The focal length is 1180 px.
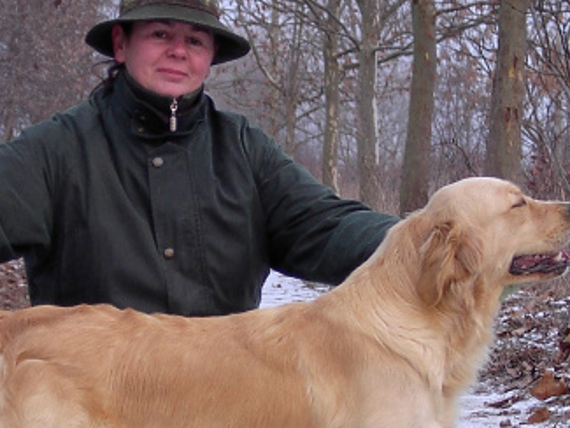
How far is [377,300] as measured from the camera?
12.3 feet

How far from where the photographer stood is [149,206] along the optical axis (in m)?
4.26

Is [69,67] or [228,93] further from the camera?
[228,93]

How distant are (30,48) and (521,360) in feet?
48.4

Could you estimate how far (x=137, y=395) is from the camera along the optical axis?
342cm

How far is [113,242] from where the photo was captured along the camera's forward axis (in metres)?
4.20

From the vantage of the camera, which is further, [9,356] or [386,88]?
[386,88]

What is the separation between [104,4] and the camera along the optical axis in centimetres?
2684

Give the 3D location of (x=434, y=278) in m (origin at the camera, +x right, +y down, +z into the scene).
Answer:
(0.47, 0.20, 3.74)

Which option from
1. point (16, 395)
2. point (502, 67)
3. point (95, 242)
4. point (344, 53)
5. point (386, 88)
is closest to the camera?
point (16, 395)

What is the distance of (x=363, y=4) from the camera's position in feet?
67.8

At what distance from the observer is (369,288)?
379 cm

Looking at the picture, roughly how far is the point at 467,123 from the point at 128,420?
20676mm

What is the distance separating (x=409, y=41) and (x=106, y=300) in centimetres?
2031

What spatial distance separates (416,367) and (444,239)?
434mm

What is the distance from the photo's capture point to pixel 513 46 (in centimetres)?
1076

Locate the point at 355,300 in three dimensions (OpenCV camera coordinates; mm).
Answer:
(222, 277, 3754)

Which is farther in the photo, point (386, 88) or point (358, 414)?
point (386, 88)

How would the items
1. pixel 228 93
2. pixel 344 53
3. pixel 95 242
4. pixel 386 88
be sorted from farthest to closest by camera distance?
pixel 228 93
pixel 386 88
pixel 344 53
pixel 95 242

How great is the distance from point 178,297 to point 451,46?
68.3ft

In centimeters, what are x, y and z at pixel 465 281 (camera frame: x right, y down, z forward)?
(57, 22, 378)

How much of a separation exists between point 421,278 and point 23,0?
58.6 ft

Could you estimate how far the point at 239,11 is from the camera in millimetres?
24533
